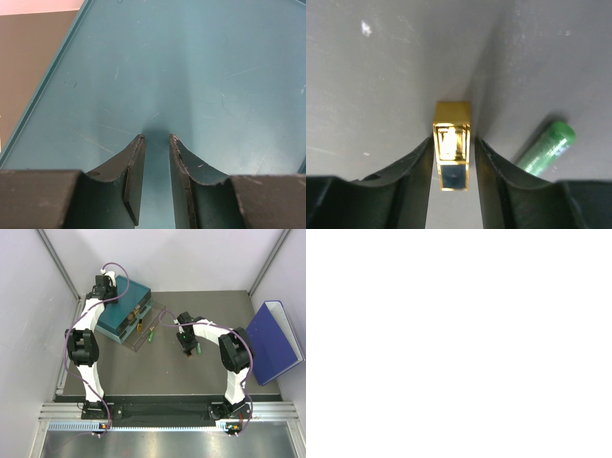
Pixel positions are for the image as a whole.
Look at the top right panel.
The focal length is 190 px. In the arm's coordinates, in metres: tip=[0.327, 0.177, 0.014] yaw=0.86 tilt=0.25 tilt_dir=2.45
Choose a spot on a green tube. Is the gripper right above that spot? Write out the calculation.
Green tube: pixel (546, 147)
Where the gripper would land: (454, 141)
Gap right in the picture: about 0.067 m
Gap up in the picture: about 0.008 m (measured parallel to the ground, though from here the point appears below the landing spot)
Picture right, in the arm's axes = (cos(yaw), sin(yaw)) = (cos(0.86), sin(0.86)) = (0.652, 0.758)
Picture up, in the arm's axes = (-sin(yaw), cos(yaw)) = (-0.758, 0.652)
Move = gap right * picture right + gap up * picture up = 0.067 * (0.652, 0.758) + 0.008 * (-0.758, 0.652) = (0.038, 0.056) m
Goal = tip + move = (0.327, 0.177) + (0.038, 0.056) = (0.365, 0.233) m
Length of the move = sqrt(0.038^2 + 0.056^2) = 0.068 m
Lined up (within 0.02 m)? 0.068 >= 0.02, so no
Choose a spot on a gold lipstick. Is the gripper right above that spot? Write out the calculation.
Gold lipstick: pixel (451, 148)
Where the gripper would land: (454, 141)
Gap right in the picture: about -0.001 m
Gap up in the picture: about 0.012 m (measured parallel to the ground, though from here the point appears below the landing spot)
Picture right, in the arm's axes = (cos(yaw), sin(yaw)) = (cos(0.86), sin(0.86)) = (0.652, 0.758)
Picture up, in the arm's axes = (-sin(yaw), cos(yaw)) = (-0.758, 0.652)
Move = gap right * picture right + gap up * picture up = -0.001 * (0.652, 0.758) + 0.012 * (-0.758, 0.652) = (-0.010, 0.007) m
Goal = tip + move = (0.327, 0.177) + (-0.010, 0.007) = (0.317, 0.184) m
Length of the move = sqrt((-0.010)^2 + 0.007^2) = 0.012 m
Lined up (within 0.02 m)? 0.012 < 0.02, so yes
